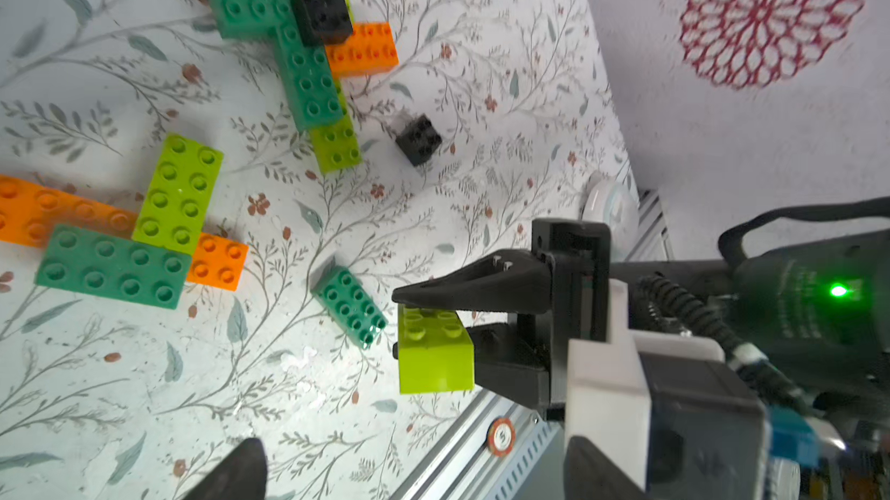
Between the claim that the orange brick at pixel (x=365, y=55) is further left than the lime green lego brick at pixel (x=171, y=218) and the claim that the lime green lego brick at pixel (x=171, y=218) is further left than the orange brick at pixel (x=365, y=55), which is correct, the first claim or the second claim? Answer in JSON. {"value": "the second claim"}
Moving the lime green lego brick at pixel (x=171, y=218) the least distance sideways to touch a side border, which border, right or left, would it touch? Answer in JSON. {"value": "left"}
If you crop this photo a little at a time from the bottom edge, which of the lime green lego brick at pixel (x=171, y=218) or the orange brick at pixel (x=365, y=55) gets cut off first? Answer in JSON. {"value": "the lime green lego brick"}
